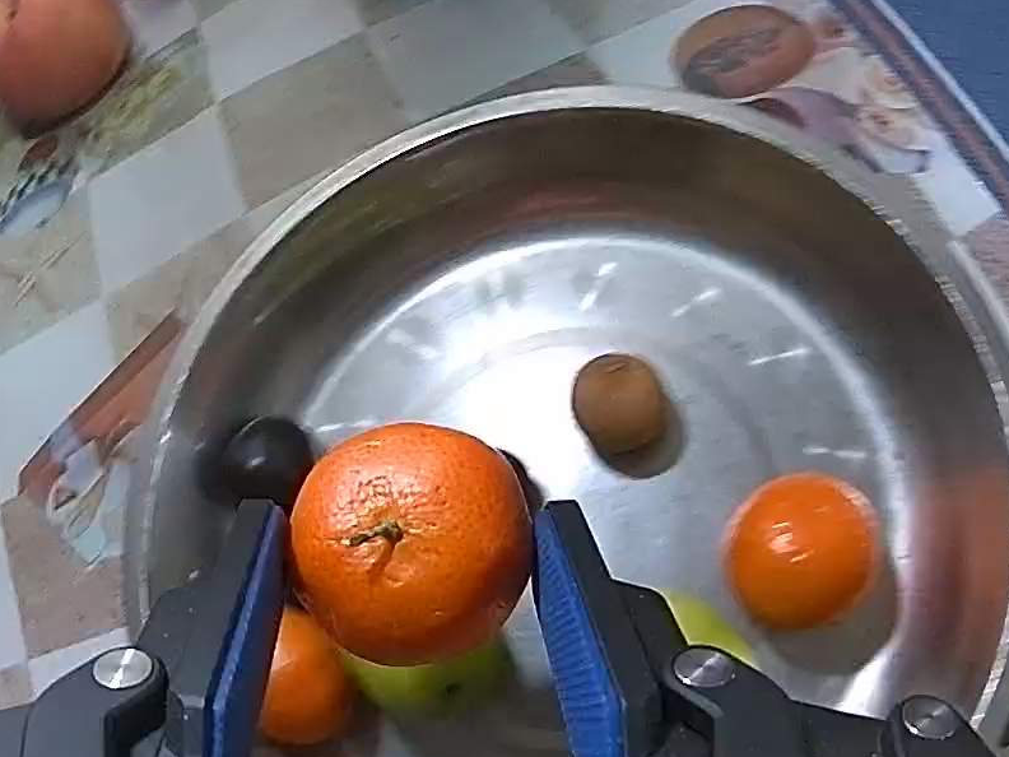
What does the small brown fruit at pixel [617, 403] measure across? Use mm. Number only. 22
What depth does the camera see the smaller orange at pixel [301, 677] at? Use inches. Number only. 6.8
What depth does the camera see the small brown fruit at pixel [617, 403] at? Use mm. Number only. 184
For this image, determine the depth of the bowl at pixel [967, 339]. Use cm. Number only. 14.9
